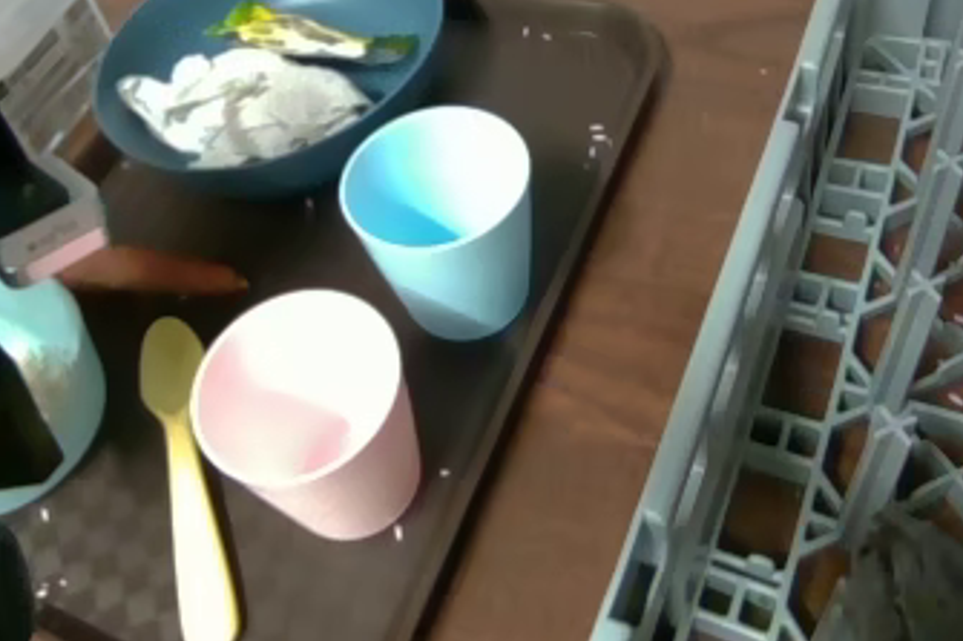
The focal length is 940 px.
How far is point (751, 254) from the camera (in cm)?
30.3
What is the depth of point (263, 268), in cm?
47.2
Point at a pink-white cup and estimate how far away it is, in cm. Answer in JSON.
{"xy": [300, 406], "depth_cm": 36.9}
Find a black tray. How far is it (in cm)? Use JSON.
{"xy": [556, 61], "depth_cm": 52.0}
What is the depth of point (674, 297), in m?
0.415
